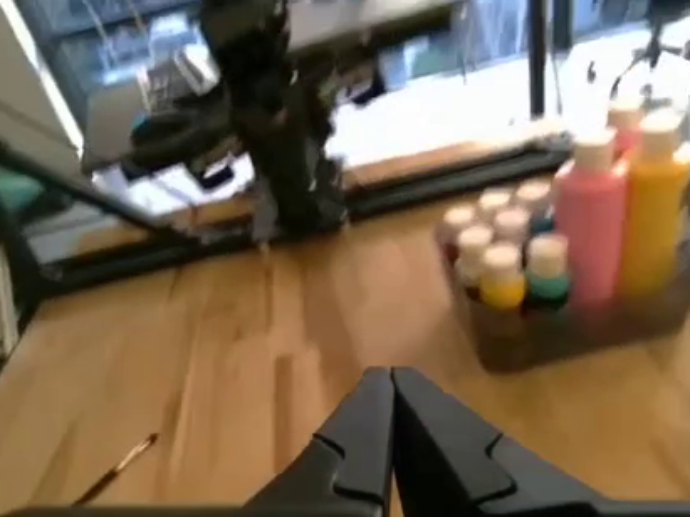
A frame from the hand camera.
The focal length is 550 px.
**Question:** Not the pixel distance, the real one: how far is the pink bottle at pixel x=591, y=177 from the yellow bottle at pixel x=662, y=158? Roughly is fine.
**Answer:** Around 50 mm

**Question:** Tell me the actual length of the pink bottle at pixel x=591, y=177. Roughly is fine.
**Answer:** Around 132 mm

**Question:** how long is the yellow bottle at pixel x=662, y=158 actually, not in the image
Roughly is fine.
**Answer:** Around 136 mm

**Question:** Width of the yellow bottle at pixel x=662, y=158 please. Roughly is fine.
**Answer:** Around 44 mm

